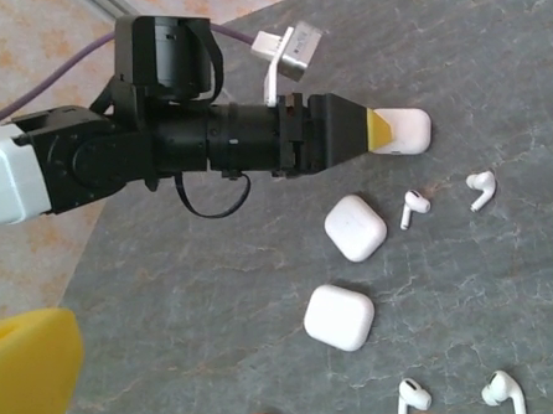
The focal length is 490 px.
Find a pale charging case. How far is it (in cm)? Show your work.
Position in the image: (340, 314)
Edges: (330, 344), (348, 290)
Span in pixels = sqrt((348 - 330)^2 + (344 - 290)^2) = 57 px
True span: about 4.4 cm
Depth = focal length * true span / span in pixels = 490 * 4.4 / 57 = 37.8 cm
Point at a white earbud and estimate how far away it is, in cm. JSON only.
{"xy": [414, 397], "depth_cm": 32.5}
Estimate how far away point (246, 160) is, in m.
0.378
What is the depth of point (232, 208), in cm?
51.3
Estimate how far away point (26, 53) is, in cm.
76.7
